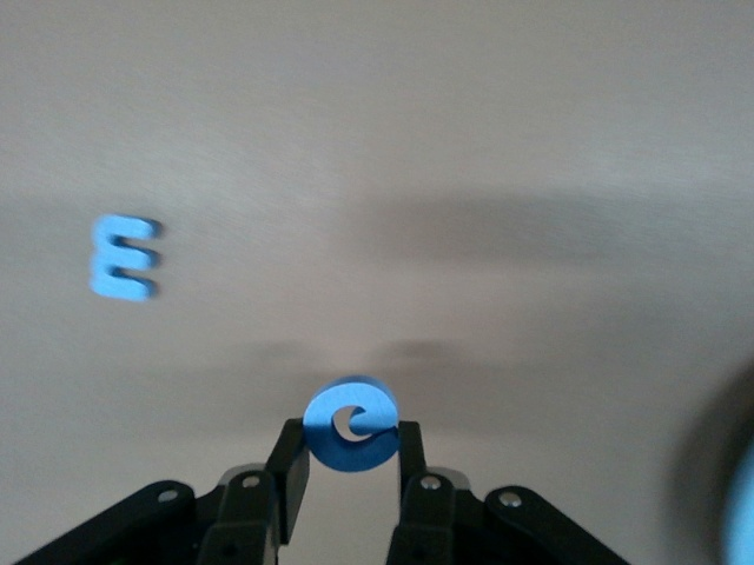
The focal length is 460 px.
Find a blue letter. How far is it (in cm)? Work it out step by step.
Location: (113, 256)
Edge pixels: (121, 298), (127, 217)
Apparent size = sqrt((127 - 121)^2 + (298 - 217)^2) = 81 px
Real size ≈ 3.7 cm
Depth = focal length * real size / apparent size = 460 * 3.7 / 81 = 21.0 cm
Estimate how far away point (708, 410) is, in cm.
22.0
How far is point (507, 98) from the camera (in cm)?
19.8
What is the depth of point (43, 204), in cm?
20.6
